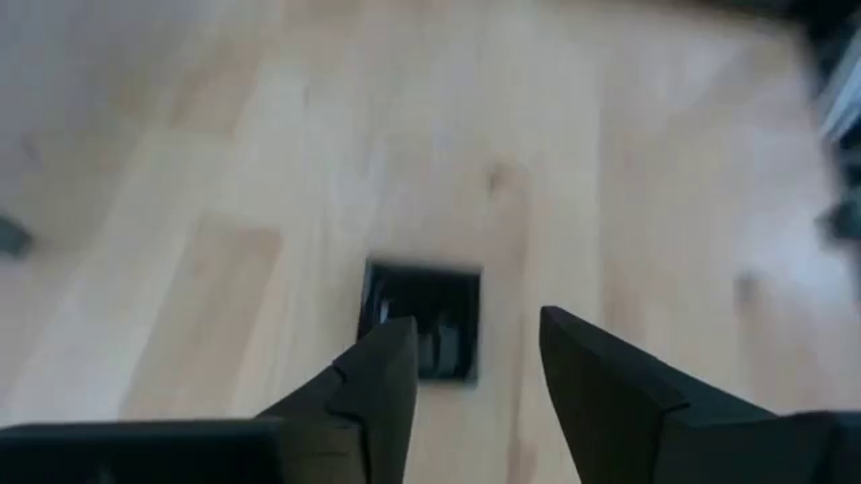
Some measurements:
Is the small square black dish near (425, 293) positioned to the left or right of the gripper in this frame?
Left

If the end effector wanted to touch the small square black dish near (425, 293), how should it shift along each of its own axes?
Left 1.5 centimetres / down 4.4 centimetres / forward 10.7 centimetres

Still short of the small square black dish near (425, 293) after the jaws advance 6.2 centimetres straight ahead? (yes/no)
Yes

